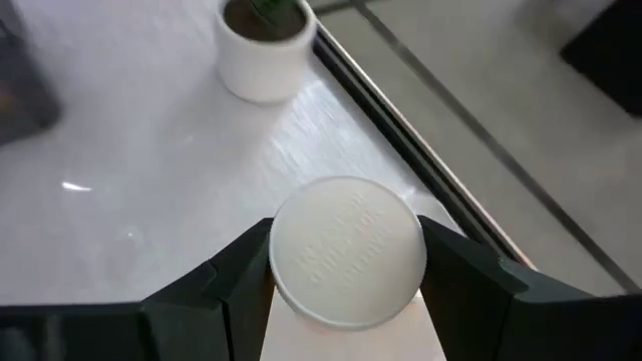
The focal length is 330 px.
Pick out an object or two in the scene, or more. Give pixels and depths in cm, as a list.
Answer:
- white cap (347,250): 9.0 cm

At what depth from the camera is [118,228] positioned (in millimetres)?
261

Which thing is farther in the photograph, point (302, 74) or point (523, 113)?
point (523, 113)

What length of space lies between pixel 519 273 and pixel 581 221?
1.646 m

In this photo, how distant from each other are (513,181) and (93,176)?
4.788ft

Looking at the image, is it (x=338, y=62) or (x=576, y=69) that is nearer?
(x=338, y=62)

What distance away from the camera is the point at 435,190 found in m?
0.334

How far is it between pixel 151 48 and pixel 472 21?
1883 millimetres

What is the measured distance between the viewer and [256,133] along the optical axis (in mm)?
321

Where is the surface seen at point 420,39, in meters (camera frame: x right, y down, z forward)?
(0.493, -0.692, 1.618)

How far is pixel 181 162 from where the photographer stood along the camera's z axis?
294 mm

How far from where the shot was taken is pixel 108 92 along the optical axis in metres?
0.312

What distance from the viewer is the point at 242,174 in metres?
0.300

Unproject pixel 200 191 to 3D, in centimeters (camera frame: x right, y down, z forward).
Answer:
(-10.6, 1.1, 28.6)

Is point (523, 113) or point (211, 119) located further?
point (523, 113)

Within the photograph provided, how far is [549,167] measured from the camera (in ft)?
4.692

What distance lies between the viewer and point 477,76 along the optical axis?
1589mm

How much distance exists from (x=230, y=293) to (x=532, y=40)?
2237mm
